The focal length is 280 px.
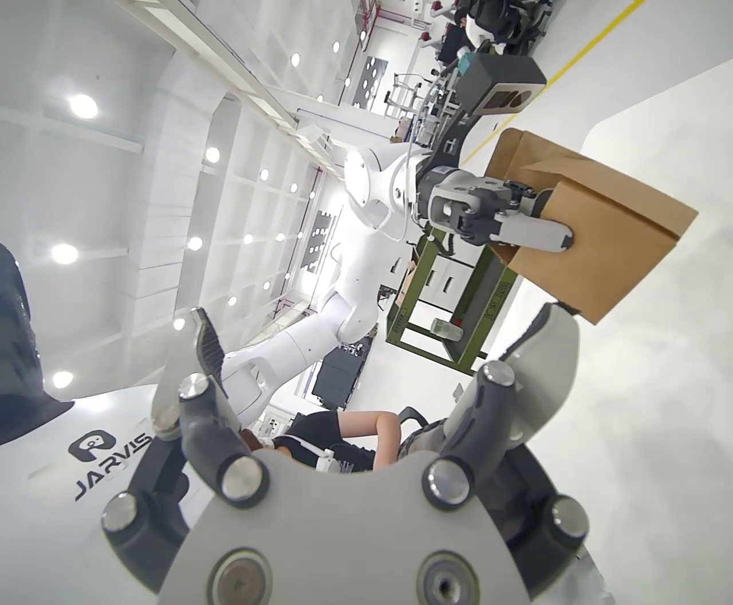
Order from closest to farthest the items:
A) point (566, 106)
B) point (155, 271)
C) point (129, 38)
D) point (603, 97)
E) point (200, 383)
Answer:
point (200, 383)
point (603, 97)
point (566, 106)
point (129, 38)
point (155, 271)

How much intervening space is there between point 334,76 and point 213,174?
377.0 cm

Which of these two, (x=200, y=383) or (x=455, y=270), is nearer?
(x=200, y=383)

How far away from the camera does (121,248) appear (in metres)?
3.635

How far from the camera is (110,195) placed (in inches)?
131.17

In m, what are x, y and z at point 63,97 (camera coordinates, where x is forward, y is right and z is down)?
(2.536, -3.019, -2.043)

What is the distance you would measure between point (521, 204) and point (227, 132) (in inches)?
204.87

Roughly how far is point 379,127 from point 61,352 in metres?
5.820

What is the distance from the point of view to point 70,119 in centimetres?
267.3

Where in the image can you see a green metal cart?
(457, 313)

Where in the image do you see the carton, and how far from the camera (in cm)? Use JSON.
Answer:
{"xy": [607, 241], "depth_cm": 17.8}

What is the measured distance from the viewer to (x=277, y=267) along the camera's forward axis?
682.7 centimetres

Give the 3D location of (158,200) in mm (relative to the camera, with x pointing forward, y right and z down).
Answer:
(3665, -2678, -1267)

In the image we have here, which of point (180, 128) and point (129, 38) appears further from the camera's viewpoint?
point (180, 128)

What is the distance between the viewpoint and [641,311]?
315 millimetres

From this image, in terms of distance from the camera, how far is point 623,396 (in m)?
0.305

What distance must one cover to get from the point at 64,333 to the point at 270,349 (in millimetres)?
4541

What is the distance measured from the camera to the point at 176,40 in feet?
9.970

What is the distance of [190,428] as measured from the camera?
0.215 ft
